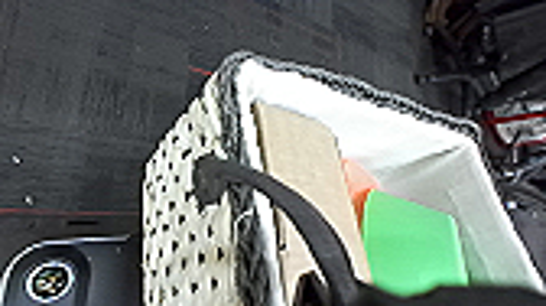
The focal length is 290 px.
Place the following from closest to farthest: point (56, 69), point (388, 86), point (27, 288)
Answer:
1. point (27, 288)
2. point (56, 69)
3. point (388, 86)

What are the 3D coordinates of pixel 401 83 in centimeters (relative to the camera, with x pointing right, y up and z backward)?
(70.2, 41.4, -154.0)

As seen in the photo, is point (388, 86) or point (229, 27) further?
point (388, 86)

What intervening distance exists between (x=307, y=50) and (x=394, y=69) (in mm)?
618

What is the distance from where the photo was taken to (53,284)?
40.6 centimetres

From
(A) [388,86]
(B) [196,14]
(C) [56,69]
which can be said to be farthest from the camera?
(A) [388,86]

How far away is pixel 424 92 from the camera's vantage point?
168.5cm

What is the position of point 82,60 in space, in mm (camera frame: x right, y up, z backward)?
(-462, 250, -719)

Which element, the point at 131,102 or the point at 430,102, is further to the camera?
the point at 430,102

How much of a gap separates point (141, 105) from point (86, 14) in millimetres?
260

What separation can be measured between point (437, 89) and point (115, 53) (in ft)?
5.808

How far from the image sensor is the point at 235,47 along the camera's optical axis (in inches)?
38.84

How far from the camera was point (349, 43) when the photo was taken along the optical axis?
133.5cm

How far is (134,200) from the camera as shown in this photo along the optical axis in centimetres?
73.9

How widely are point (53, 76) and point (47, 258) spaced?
1.538 ft

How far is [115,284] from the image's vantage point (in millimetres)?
454

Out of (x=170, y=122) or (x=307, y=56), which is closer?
(x=170, y=122)

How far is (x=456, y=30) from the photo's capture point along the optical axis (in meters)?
1.711

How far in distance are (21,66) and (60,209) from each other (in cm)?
33.2

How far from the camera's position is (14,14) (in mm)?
654

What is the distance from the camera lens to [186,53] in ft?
2.894

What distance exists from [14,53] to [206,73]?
1.501ft

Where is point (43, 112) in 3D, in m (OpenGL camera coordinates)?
(-0.512, 0.111, -0.657)
